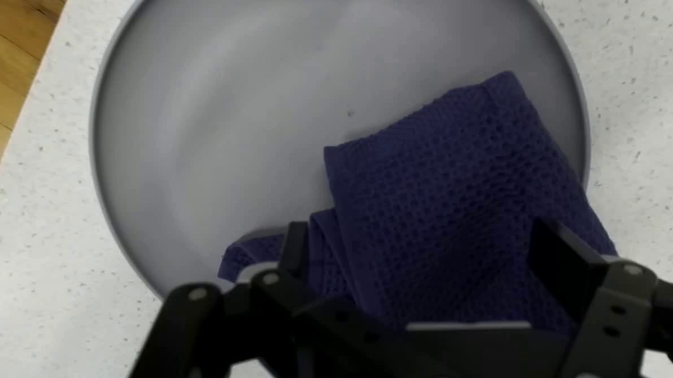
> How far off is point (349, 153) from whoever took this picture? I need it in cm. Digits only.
19.6
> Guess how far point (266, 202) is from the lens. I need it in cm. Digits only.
24.4
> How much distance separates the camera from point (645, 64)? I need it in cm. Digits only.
20.4
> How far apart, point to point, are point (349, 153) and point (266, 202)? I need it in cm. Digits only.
7.2
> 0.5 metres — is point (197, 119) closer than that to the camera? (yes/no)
Yes
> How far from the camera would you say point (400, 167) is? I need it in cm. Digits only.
18.4
